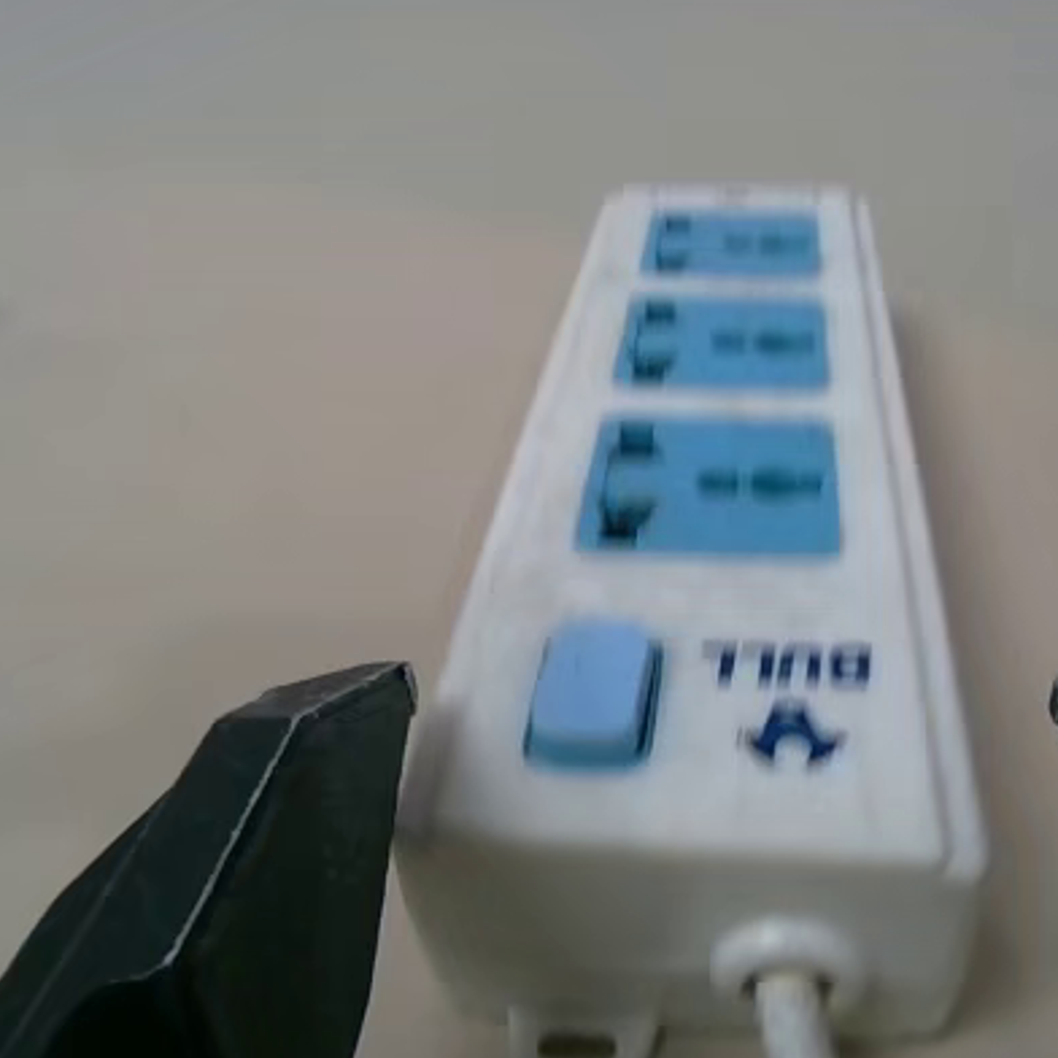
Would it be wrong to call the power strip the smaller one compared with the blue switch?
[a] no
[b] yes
[b]
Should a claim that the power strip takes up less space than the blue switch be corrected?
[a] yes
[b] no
[a]
